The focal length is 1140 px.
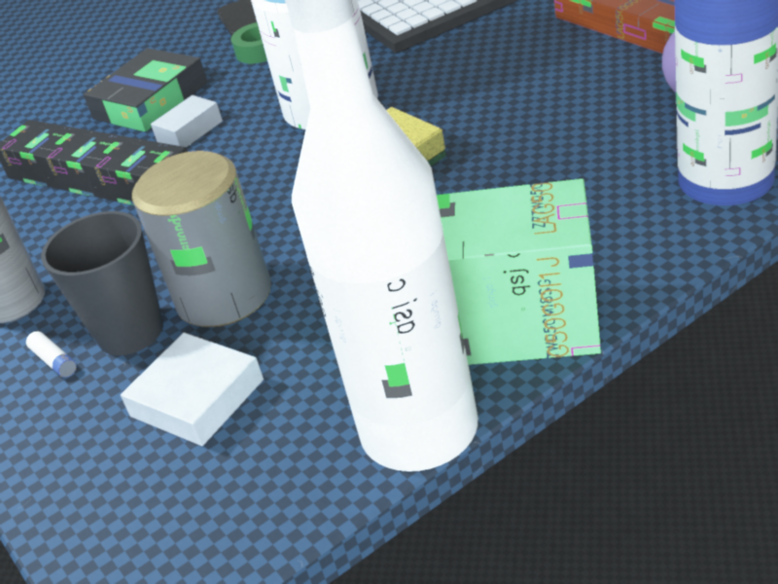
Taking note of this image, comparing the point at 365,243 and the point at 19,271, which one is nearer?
the point at 365,243

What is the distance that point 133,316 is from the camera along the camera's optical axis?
804 mm

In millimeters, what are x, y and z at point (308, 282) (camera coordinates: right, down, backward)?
(-60, -7, -852)

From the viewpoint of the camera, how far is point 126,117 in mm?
1074

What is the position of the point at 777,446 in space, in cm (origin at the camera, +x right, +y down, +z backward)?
(50.3, 20.0, -147.0)

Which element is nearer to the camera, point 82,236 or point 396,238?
point 396,238

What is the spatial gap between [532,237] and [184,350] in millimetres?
255

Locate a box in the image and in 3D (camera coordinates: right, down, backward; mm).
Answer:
(81,160), at (-266, -114, -982)

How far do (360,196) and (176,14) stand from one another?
776 millimetres

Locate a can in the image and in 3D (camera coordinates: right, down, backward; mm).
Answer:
[202,237], at (-127, -37, -776)

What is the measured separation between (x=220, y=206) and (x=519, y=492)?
0.83m

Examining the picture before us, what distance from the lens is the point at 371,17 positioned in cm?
113.8

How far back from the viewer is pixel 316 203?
0.58 m

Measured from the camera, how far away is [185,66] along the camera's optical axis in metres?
1.10

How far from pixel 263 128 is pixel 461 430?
45.0 centimetres

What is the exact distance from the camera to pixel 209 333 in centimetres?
82.7

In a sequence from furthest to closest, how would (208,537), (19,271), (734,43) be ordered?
(19,271)
(734,43)
(208,537)

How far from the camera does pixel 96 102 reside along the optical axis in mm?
1088

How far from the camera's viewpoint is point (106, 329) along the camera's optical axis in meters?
0.81
